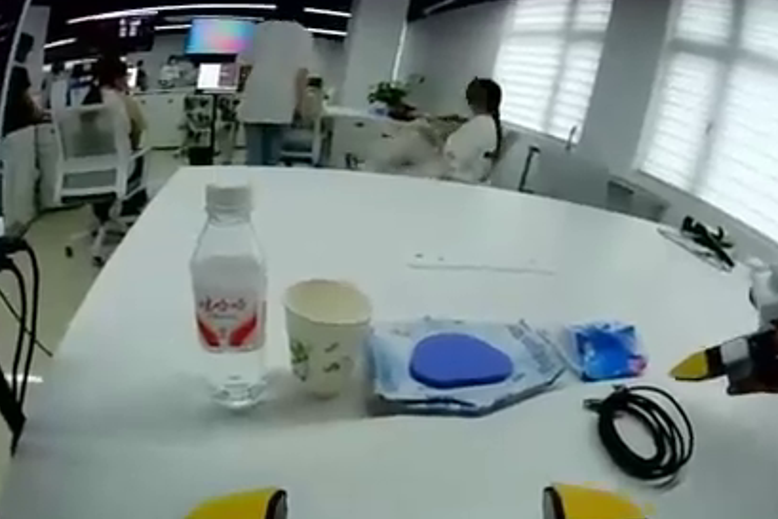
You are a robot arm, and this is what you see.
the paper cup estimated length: 99 mm
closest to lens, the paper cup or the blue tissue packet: The paper cup
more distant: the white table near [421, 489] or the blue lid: The blue lid
